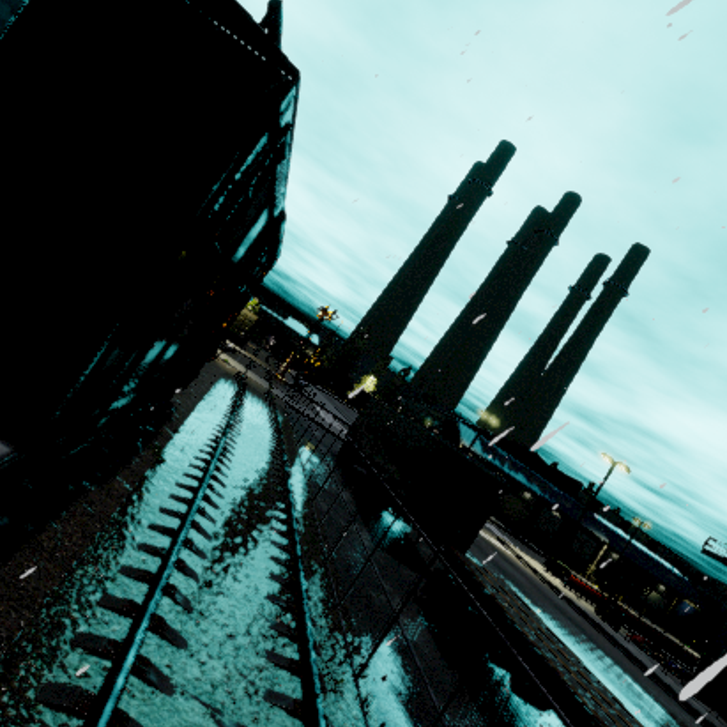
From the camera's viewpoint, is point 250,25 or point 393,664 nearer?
point 250,25

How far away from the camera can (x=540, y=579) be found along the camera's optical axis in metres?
39.4

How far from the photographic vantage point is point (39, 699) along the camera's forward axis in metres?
4.21

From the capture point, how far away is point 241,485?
1285 cm

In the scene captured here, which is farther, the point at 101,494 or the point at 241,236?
the point at 101,494

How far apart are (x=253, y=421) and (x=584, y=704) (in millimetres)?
15445

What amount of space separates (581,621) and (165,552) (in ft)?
101

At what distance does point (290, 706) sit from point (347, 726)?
2.97ft

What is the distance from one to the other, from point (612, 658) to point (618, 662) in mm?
301

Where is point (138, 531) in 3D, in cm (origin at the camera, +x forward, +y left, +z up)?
(772, 311, -231)

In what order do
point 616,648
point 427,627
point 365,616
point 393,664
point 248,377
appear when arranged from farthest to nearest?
point 248,377 → point 616,648 → point 427,627 → point 365,616 → point 393,664

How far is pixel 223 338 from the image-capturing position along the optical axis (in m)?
14.2

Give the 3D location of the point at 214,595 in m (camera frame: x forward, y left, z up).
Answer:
(7.39, 1.96, -3.01)

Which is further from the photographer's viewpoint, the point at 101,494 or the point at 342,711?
the point at 101,494

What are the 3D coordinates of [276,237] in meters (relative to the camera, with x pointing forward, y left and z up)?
(9.86, 1.55, 2.23)

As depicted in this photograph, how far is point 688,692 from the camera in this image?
56.8 inches

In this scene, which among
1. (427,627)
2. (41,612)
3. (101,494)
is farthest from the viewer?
(427,627)

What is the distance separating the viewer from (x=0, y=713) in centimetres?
395

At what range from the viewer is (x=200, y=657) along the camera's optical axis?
5973mm

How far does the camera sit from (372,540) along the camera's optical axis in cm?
1857

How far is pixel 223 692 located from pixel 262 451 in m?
12.3

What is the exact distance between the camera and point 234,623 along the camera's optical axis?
23.2 feet

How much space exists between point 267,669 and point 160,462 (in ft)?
17.6
